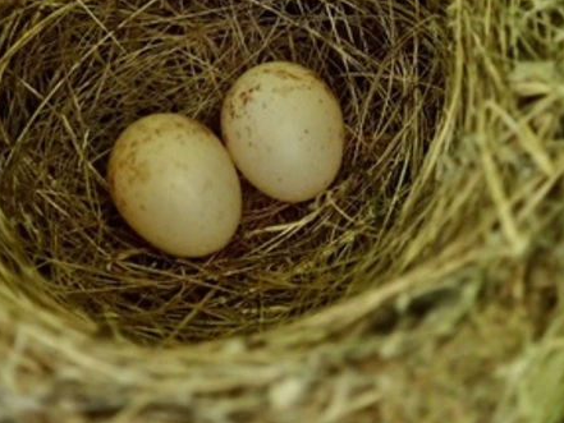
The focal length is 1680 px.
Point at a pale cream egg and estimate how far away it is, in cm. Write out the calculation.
Pixel: (175, 184)
Endpoints: (132, 123), (220, 248)
Span in the image = sqrt((220 - 132)^2 + (248 - 123)^2) = 153 px
Real span ≈ 1.9 cm
Distance = focal length * real span / span in the image = 1680 * 1.9 / 153 = 20.9 cm
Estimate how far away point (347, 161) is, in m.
0.218
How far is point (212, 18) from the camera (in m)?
0.221
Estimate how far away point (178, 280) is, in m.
0.209
